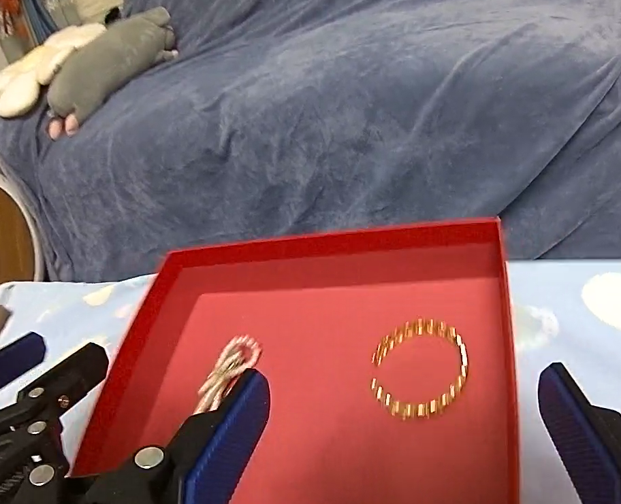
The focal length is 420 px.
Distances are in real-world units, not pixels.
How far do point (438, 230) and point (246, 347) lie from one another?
0.146 metres

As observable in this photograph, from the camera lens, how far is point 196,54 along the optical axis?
40.09 inches

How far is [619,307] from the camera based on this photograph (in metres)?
0.201

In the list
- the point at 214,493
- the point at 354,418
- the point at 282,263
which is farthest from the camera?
the point at 282,263

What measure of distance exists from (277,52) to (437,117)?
1.296 feet

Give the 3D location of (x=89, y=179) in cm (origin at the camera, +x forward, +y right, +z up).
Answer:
(92.7, -55.6, 17.5)

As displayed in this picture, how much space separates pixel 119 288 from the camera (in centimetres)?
38.1

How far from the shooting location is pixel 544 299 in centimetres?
22.7

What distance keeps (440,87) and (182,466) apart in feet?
2.013

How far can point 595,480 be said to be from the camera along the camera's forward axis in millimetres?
64

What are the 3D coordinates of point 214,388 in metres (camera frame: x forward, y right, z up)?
(0.252, -0.064, -0.085)

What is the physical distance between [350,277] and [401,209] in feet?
1.419

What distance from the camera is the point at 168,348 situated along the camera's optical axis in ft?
0.976

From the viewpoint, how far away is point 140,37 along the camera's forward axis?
1.030 m

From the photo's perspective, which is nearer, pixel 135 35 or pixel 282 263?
pixel 282 263

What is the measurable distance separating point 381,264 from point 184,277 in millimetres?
157

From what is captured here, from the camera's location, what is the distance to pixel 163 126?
2.615 ft

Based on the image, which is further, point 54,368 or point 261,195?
point 261,195

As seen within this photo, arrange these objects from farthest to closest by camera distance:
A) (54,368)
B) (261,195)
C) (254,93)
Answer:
(261,195), (254,93), (54,368)

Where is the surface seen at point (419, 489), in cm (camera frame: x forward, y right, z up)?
(17.6, 4.8, -11.7)

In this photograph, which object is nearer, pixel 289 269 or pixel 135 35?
pixel 289 269

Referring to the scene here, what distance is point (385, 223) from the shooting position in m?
0.704

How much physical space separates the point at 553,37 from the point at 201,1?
105.2 centimetres
